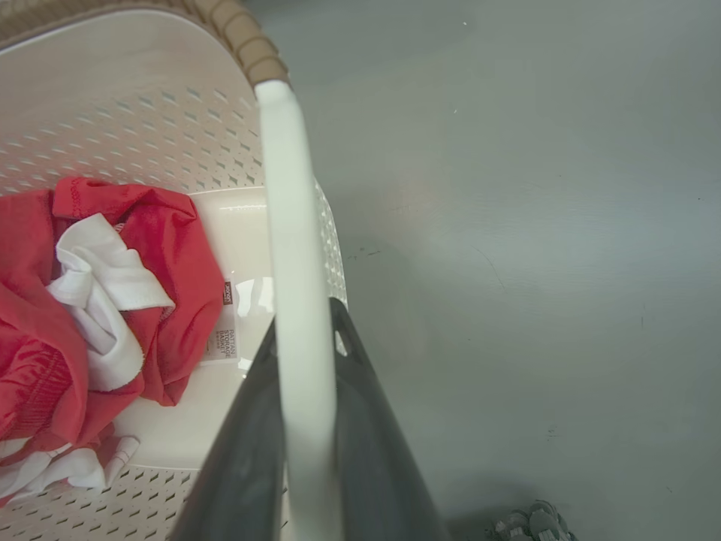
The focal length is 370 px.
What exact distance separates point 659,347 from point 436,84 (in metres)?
0.311

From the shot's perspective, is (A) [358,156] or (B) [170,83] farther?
(A) [358,156]

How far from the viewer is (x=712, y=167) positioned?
33.5 cm

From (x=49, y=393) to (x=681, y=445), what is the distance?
44.9cm

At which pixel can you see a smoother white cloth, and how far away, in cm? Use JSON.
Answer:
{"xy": [101, 300], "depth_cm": 17.6}

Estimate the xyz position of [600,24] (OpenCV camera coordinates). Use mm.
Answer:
(215, -221, 359)

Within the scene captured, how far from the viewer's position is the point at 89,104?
157 millimetres

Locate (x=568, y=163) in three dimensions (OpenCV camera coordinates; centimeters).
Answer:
(18.8, -9.7, 36.0)

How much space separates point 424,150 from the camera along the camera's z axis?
1.257 feet

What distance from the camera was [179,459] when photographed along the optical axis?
232 mm

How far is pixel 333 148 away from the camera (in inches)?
15.93

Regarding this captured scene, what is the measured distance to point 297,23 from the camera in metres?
0.403

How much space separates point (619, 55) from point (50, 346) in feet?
1.579

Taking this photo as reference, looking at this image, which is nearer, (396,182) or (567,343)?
(567,343)

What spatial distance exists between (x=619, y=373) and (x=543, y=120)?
236 millimetres

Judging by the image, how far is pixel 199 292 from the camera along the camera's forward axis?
0.215 metres

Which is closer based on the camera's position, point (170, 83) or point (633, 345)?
point (170, 83)

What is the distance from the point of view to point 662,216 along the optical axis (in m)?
0.341
